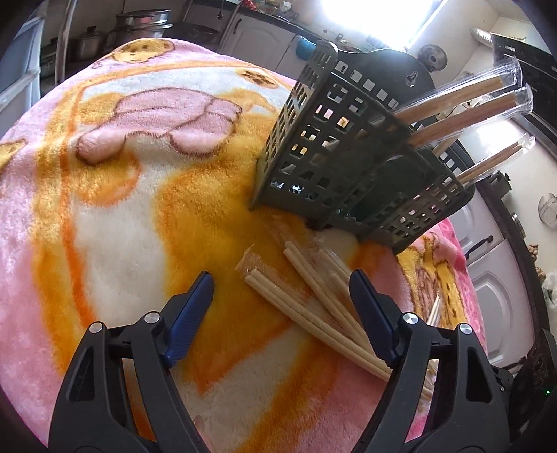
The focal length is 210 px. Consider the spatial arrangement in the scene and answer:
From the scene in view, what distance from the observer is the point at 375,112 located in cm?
9.8

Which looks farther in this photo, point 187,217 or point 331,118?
point 187,217

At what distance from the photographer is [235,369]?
89 millimetres

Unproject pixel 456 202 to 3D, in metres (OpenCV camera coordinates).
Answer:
(0.165, -0.018, 0.147)

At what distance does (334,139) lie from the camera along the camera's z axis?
0.386 ft

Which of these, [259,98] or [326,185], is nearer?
[326,185]

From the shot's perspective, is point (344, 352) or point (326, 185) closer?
point (344, 352)

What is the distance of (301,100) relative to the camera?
0.114m

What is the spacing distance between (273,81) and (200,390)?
47.1 cm

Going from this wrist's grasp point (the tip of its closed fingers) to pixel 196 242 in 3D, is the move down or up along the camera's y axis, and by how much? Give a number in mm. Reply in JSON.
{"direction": "up", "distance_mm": 23}

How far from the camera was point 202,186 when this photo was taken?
145mm

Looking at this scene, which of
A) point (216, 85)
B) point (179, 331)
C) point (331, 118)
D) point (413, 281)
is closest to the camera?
point (179, 331)

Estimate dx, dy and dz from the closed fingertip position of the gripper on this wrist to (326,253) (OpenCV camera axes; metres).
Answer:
(0.036, -0.012, 0.025)

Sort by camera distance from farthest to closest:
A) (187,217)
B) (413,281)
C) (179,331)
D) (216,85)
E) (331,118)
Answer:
(216,85) → (413,281) → (187,217) → (331,118) → (179,331)

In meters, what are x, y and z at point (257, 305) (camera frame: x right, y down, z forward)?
(-0.012, 0.047, 0.116)

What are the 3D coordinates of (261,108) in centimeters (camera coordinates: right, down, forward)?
(-2.2, -15.4, 26.1)

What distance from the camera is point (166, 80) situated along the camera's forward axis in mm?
213

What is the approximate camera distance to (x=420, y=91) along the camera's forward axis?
13.7 cm

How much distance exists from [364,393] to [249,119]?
28.4 centimetres

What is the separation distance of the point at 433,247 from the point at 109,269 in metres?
0.364

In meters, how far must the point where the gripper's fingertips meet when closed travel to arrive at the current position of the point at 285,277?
0.006

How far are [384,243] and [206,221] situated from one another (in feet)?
0.571

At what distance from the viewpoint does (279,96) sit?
0.322 meters

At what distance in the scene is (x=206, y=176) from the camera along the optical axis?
0.152 metres

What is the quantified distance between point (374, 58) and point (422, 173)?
0.328ft

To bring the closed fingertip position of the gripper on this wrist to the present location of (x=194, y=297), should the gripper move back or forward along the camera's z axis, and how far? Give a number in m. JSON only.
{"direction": "back", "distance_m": 0.043}

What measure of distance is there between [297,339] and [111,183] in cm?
15.6
